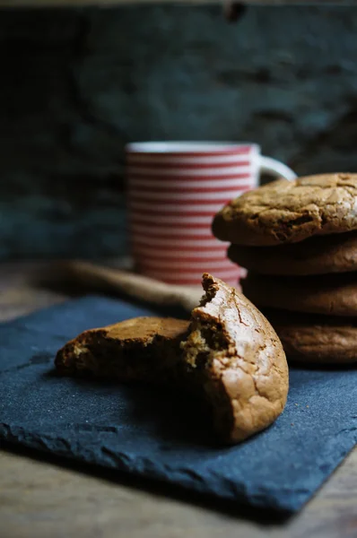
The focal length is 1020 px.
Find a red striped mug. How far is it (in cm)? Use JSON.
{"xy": [188, 204], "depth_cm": 61.2}
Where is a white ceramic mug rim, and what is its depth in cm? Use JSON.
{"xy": [187, 146], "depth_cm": 66.0}
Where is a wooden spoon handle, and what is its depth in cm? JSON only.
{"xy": [134, 286], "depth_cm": 60.0}
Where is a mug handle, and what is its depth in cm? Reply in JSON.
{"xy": [275, 168], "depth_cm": 61.7}
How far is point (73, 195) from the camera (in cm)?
71.7
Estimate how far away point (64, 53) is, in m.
0.691
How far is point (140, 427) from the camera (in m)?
0.434
